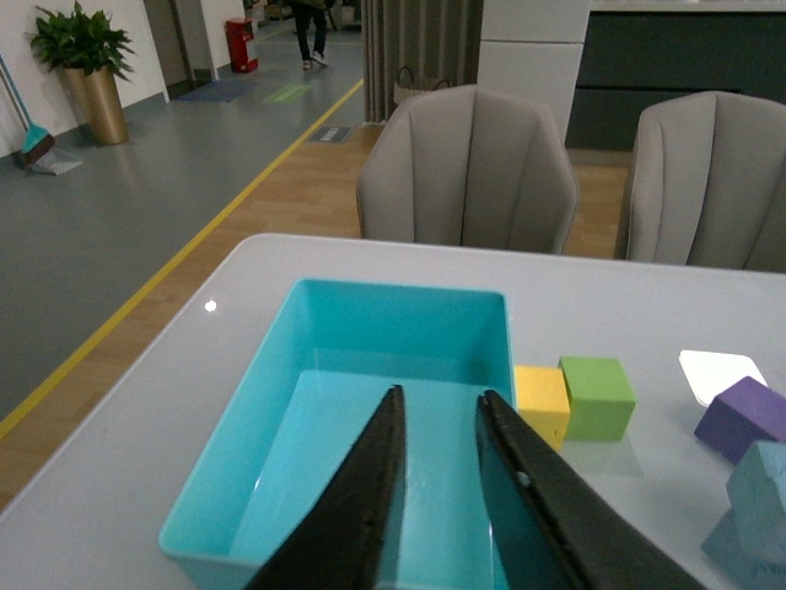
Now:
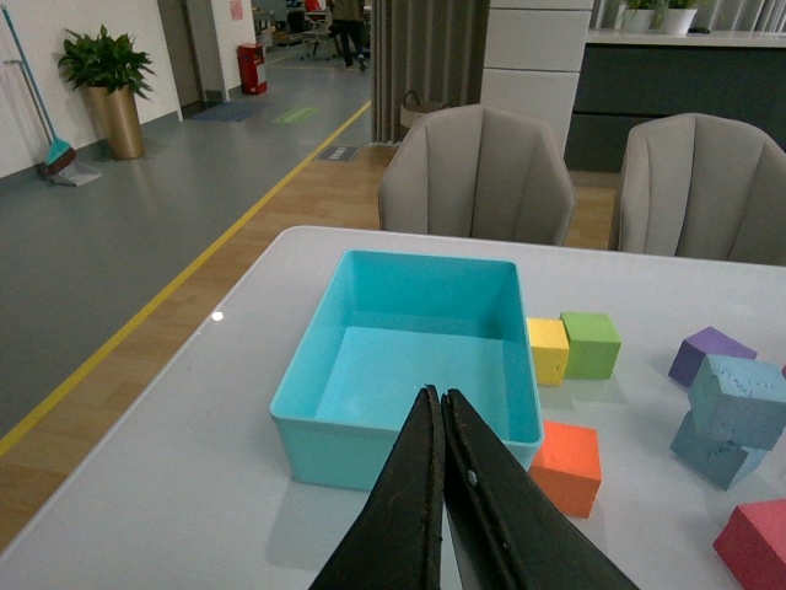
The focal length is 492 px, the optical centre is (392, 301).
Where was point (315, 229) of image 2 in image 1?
[280, 236]
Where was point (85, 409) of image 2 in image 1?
[54, 423]
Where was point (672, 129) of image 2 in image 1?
[690, 111]
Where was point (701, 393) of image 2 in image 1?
[749, 494]
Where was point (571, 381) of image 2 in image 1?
[573, 444]
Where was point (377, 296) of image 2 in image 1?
[338, 331]
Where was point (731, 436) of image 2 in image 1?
out of view
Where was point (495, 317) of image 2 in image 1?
[480, 356]
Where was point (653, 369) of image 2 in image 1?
[675, 425]
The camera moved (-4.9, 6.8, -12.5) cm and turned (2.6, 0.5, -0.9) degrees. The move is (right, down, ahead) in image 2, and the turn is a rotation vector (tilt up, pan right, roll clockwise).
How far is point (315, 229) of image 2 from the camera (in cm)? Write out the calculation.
Same point in image 1: (280, 236)
Lens distortion: small
With the camera's turn undone = (280, 236) rotated by (-2.6, -0.5, 0.9) degrees = (277, 257)
Disparity in x = 277 - 315 = -38 px
Pixels from centre = 277 - 392 = -115 px
Depth = (focal length × move right - pixels from centre × move ahead) / disparity = (492 × (-4.9) - (-115) × (-12.5)) / (-38) = (-2410.8 - 1437.5) / (-38) = -3848.3 / (-38) = 101.3 cm
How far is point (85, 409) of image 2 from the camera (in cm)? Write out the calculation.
Same point in image 1: (54, 423)
Lens distortion: small
With the camera's turn undone = (54, 423) rotated by (-2.6, -0.5, 0.9) degrees = (41, 442)
Disparity in x = 41 - 85 = -44 px
Pixels from centre = 41 - 392 = -351 px
Depth = (focal length × move right - pixels from centre × move ahead) / disparity = (492 × (-4.9) - (-351) × (-12.5)) / (-44) = (-2410.8 - 4387.5) / (-44) = -6798.3 / (-44) = 154.5 cm
